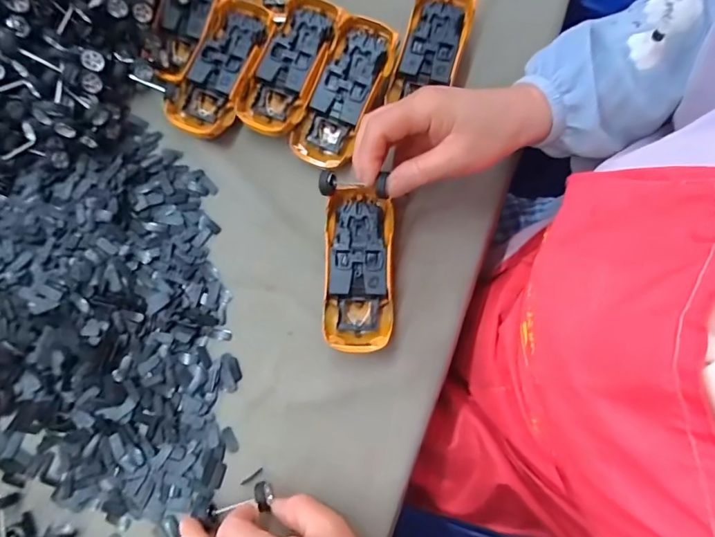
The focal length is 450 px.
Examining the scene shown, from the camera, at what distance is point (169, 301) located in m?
0.369

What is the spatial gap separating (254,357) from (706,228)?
30.7 cm

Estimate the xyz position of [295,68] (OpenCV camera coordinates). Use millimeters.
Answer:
(-53, -172, 387)

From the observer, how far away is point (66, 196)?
15.28 inches

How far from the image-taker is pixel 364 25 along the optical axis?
0.386 m

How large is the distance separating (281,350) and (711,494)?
0.910 ft

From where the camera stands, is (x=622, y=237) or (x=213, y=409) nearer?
(x=622, y=237)

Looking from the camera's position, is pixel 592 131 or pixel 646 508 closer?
pixel 646 508

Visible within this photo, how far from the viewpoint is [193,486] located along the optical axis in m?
0.345

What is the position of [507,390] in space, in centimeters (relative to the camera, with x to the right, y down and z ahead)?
(13.4, 10.9, 40.3)

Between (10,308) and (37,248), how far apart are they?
0.053 meters

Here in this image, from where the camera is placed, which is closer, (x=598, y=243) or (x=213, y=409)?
(x=598, y=243)

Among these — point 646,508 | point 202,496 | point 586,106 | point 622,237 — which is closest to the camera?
point 646,508

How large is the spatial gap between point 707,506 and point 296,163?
1.126ft

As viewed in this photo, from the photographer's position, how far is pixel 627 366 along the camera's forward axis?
220 mm

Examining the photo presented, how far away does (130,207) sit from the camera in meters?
0.387

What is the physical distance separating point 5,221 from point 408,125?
34.0 centimetres

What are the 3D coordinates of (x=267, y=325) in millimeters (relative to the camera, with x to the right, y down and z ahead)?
(-74, 47, 372)

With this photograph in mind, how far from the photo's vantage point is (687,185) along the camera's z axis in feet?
0.721

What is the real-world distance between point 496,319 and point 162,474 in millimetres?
310

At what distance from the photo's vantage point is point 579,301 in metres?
0.256

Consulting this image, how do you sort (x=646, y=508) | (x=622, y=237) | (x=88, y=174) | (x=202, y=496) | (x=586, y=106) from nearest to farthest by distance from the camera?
(x=646, y=508) < (x=622, y=237) < (x=586, y=106) < (x=202, y=496) < (x=88, y=174)

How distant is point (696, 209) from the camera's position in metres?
0.214
